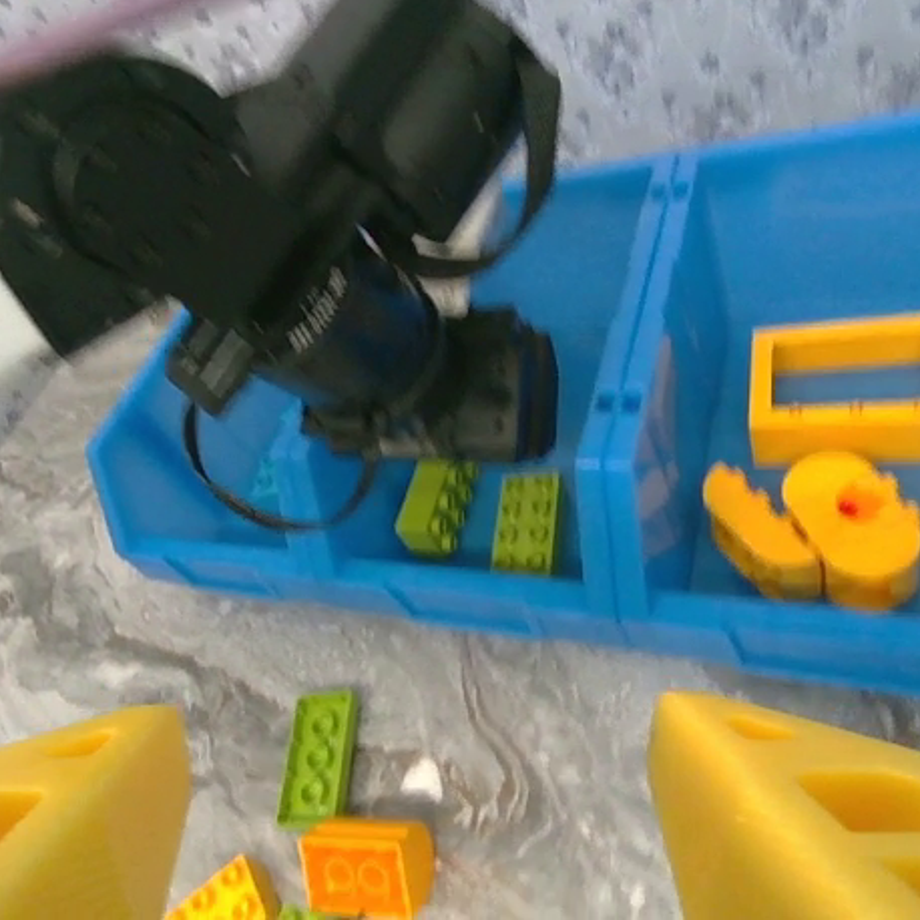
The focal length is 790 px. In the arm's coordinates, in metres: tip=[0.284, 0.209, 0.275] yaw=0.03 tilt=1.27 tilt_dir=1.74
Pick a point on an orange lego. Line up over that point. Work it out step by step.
Orange lego: at (368, 868)
Spot straight below the gripper: below the picture
Gap right in the picture ≈ -0.124 m
Gap up in the picture ≈ 0.065 m
Picture right, in the arm's axes = (cos(yaw), sin(yaw)) = (cos(0.03), sin(0.03)) = (1.000, 0.030)
Picture up, in the arm's axes = (-sin(yaw), cos(yaw)) = (-0.030, 1.000)
Move = gap right × picture right + gap up × picture up = -0.124 × (1.000, 0.030) + 0.065 × (-0.030, 1.000) = (-0.126, 0.061) m
New position = tip + move = (0.284, 0.209) + (-0.126, 0.061) = (0.158, 0.270) m
Distance to move = √((-0.126)² + 0.061²) = 0.140 m
Lined up before moving (within 0.02 m)? 0.140 ≥ 0.02, so no
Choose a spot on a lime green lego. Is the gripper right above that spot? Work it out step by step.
Lime green lego: at (322, 738)
Spot straight below the gripper: below the picture
Gap right in the picture ≈ -0.158 m
Gap up in the picture ≈ 0.132 m
Picture right, in the arm's axes = (cos(yaw), sin(yaw)) = (cos(0.03), sin(0.03)) = (1.000, 0.030)
Picture up, in the arm's axes = (-sin(yaw), cos(yaw)) = (-0.030, 1.000)
Move = gap right × picture right + gap up × picture up = -0.158 × (1.000, 0.030) + 0.132 × (-0.030, 1.000) = (-0.162, 0.127) m
New position = tip + move = (0.284, 0.209) + (-0.162, 0.127) = (0.122, 0.336) m
Distance to move = √((-0.162)² + 0.127²) = 0.206 m
Lined up (within 0.02 m)? 0.206 ≥ 0.02, so no
